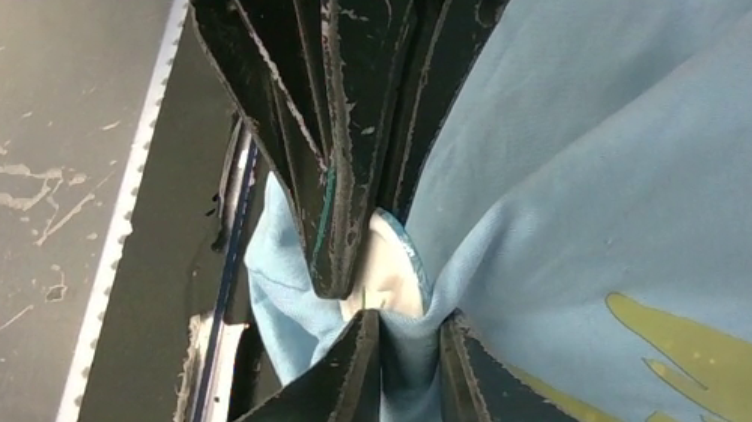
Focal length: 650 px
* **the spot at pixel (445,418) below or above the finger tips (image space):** Below
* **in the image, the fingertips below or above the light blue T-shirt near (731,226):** Below
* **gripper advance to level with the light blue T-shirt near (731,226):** 0.03 meters
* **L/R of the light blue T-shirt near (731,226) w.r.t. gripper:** Right
